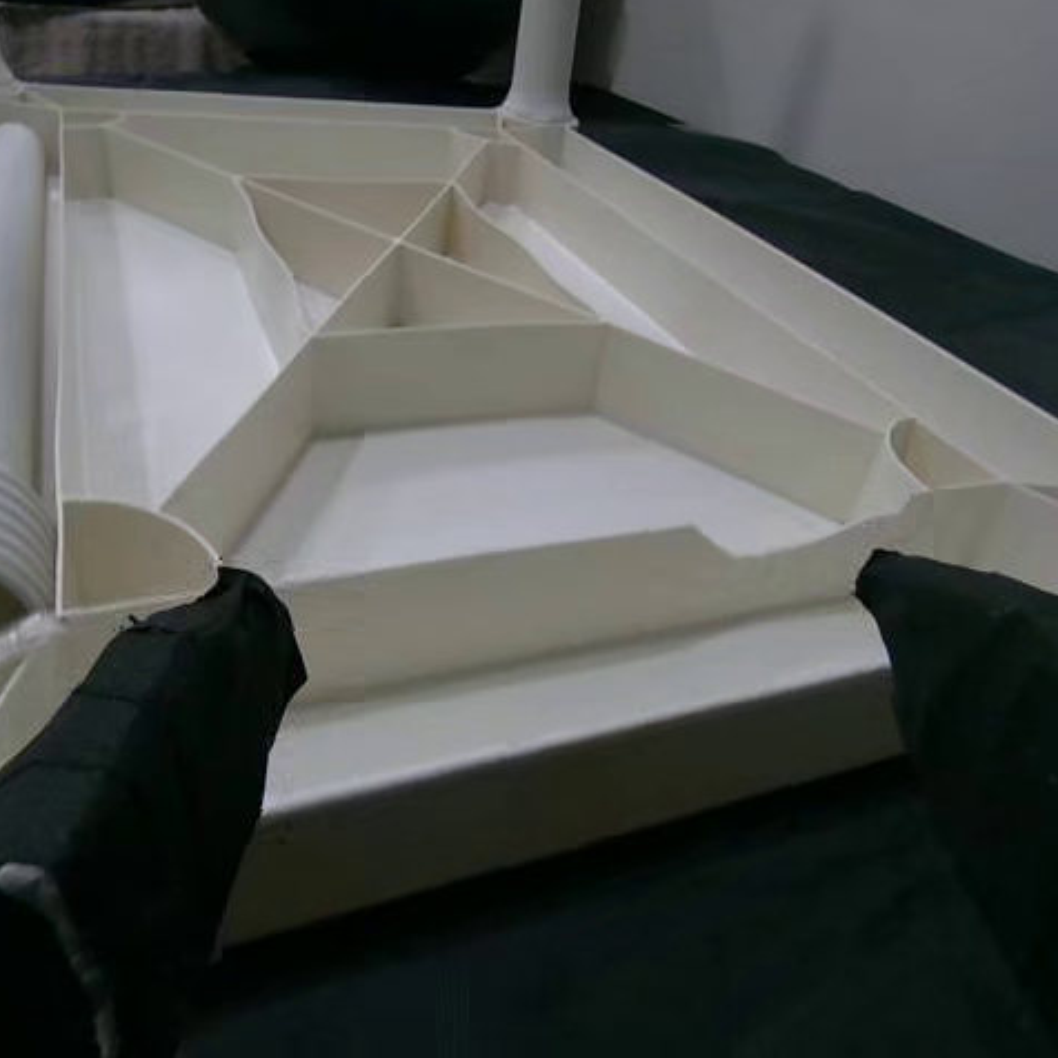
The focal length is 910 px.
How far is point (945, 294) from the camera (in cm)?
49.4
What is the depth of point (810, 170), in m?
0.716
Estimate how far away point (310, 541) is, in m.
0.239
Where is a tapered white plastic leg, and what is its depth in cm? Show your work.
Pixel: (539, 101)
Opposite edges: (516, 56), (572, 58)
Apparent size = √((572 - 516)² + (58 - 56)²) = 56 px
Actual size ≈ 3.3 cm
Depth = focal length × actual size / apparent size = 910 × 3.3 / 56 = 53.6 cm
